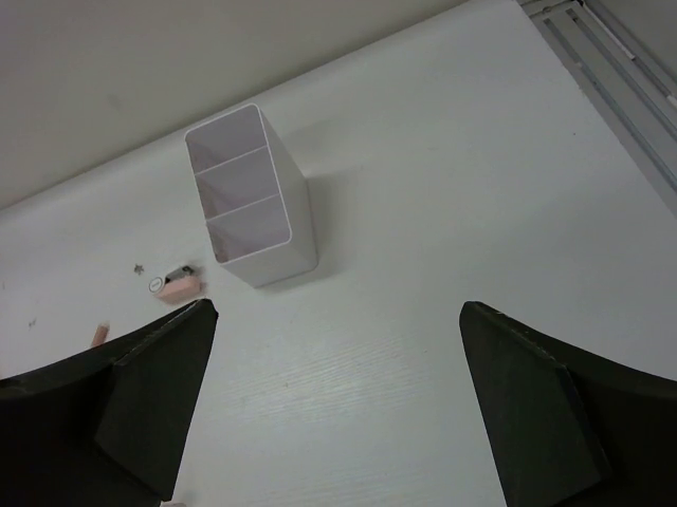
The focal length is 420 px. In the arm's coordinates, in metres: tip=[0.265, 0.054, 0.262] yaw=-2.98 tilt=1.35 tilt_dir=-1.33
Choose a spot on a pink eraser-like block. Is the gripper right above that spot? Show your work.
Pink eraser-like block: at (186, 287)
Going straight down, the gripper lands at: (442, 406)
Offset right in the image: about -0.292 m
Offset up in the image: about 0.149 m
Image right, in the arm's axes = (cos(yaw), sin(yaw)) = (cos(-2.98), sin(-2.98)) = (-0.987, -0.161)
Image up, in the arm's axes = (-sin(yaw), cos(yaw)) = (0.161, -0.987)
Move = offset right * image right + offset up * image up = -0.292 * (-0.987, -0.161) + 0.149 * (0.161, -0.987) = (0.312, -0.100) m
New position = tip + move = (0.265, 0.054) + (0.312, -0.100) = (0.577, -0.046) m
Distance to move = sqrt(0.312^2 + (-0.100)^2) = 0.328 m
Lined up (within 0.02 m)? 0.328 >= 0.02, so no
